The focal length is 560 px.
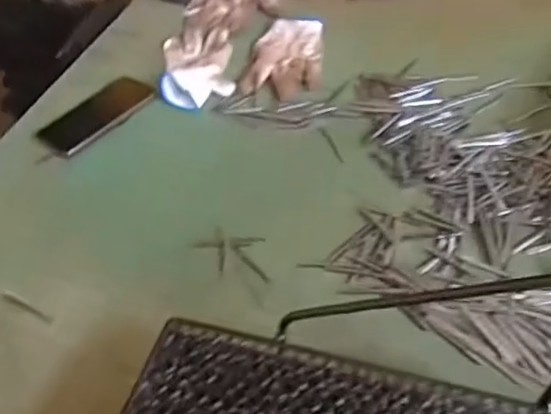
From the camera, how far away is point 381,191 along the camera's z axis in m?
0.658

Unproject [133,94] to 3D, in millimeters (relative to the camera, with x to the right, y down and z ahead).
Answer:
(-205, -162, 804)

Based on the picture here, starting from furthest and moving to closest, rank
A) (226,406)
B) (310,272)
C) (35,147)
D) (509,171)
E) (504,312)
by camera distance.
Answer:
(35,147) > (509,171) > (310,272) > (504,312) > (226,406)

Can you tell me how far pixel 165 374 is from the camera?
1.423 ft

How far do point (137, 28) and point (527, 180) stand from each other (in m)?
0.642

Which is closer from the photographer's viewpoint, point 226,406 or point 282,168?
point 226,406

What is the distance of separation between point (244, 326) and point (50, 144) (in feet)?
1.247

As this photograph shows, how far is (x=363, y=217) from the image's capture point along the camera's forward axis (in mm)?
632

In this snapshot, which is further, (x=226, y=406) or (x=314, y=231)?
(x=314, y=231)

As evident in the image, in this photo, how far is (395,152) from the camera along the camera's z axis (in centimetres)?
69.0

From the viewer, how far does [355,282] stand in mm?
570

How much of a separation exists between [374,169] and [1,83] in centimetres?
143.5

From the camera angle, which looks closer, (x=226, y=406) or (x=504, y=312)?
(x=226, y=406)

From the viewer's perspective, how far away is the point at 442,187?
25.36 inches

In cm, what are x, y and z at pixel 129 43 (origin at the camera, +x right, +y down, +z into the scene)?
(-23.1, -25.8, 88.4)

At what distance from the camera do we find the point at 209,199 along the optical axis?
68.1cm

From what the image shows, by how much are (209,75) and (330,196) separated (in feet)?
0.910

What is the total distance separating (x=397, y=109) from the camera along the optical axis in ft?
2.427

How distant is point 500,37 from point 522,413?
67.2 centimetres

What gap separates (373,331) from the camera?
1.698 ft

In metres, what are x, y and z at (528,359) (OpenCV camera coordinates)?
(0.226, 0.136, 0.498)

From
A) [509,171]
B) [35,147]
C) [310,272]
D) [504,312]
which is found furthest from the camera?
[35,147]

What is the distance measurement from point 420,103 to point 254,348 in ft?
1.446
